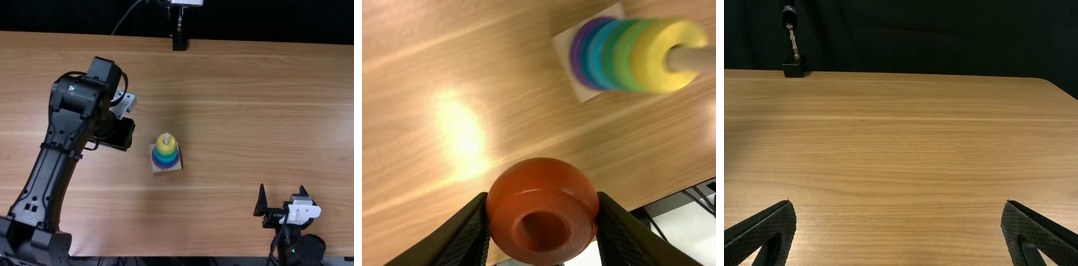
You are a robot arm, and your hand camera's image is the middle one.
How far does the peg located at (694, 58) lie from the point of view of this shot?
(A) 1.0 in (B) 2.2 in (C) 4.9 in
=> (C)
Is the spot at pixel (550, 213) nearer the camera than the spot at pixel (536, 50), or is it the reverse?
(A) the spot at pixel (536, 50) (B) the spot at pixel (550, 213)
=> (B)
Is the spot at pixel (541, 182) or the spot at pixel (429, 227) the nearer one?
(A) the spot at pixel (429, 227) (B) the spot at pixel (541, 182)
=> (B)
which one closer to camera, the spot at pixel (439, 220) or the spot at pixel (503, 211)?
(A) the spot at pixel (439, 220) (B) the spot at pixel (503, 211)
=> (B)
